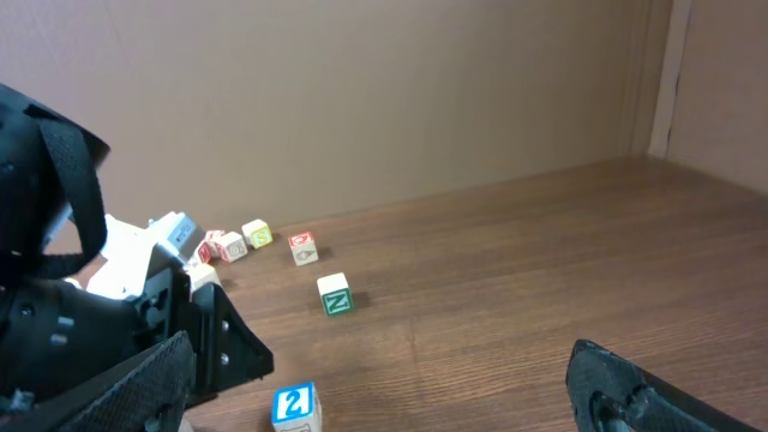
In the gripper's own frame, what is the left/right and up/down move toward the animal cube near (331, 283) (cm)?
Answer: left 5.2 and down 16.4
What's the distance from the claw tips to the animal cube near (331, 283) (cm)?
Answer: 32.0
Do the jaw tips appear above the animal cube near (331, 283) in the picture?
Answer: no
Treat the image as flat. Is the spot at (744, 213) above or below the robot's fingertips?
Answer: above
